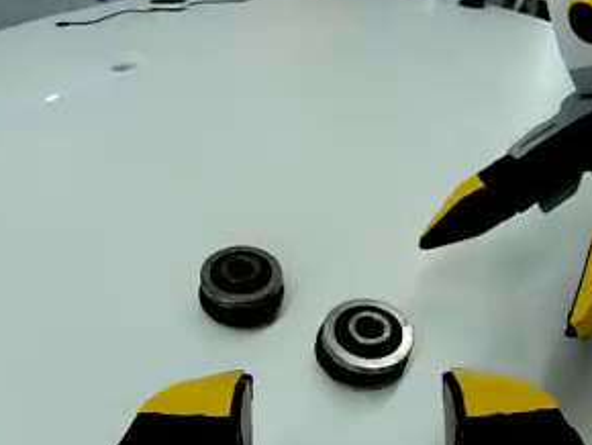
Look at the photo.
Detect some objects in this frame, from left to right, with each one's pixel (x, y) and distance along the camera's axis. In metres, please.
- black metal bearing: [239, 284]; 0.200 m
- black metal bearing: [362, 341]; 0.177 m

